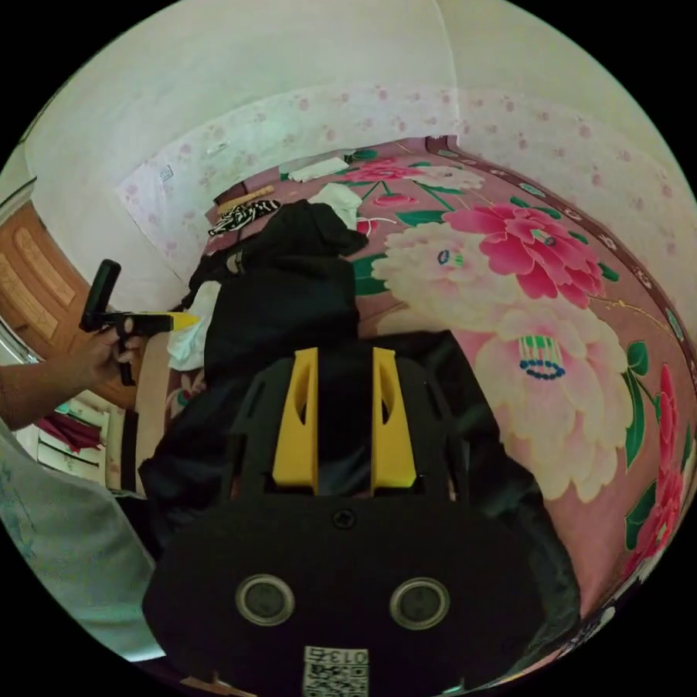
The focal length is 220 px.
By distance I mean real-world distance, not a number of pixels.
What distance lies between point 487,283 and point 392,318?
0.221 meters

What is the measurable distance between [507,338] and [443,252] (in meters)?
0.243

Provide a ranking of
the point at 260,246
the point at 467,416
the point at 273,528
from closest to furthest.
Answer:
the point at 273,528, the point at 467,416, the point at 260,246

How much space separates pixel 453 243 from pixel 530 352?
0.313m

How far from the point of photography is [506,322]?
1.043 feet

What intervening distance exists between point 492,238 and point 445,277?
0.799ft

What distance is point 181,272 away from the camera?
123.2 cm

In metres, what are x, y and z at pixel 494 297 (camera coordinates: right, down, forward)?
(0.275, -0.096, 0.349)

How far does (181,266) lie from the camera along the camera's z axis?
1205 millimetres

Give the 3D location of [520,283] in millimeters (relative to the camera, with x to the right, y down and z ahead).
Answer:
(362, -138, 360)

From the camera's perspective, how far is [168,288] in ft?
4.148

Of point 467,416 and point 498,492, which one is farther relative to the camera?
point 467,416

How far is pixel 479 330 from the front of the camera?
31.8 centimetres

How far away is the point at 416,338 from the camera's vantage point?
0.277 meters

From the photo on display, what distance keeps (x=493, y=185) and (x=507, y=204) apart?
0.837ft

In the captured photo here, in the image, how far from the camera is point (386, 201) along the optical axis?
0.624 meters

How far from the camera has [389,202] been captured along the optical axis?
0.618 metres

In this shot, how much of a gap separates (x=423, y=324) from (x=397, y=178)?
2.659 ft

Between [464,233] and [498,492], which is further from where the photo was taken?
[464,233]

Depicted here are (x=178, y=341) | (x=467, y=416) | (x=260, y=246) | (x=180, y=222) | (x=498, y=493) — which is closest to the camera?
(x=498, y=493)

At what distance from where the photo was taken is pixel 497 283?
1.200ft

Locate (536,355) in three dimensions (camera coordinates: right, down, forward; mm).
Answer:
(310, 9, 277)

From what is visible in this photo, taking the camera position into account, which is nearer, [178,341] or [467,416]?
[467,416]
